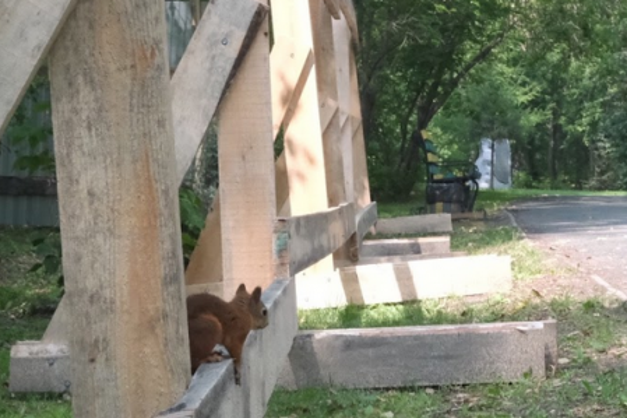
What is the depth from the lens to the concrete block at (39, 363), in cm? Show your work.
Opposite edges: (9, 368), (70, 368)
Actual size across the view ~ 29.0 cm
Apparent size = 70 - 9 = 61 px
Focal length ~ 1280 px
Distance = focal length * actual size / apparent size = 1280 * 29.0 / 61 = 608.5 cm
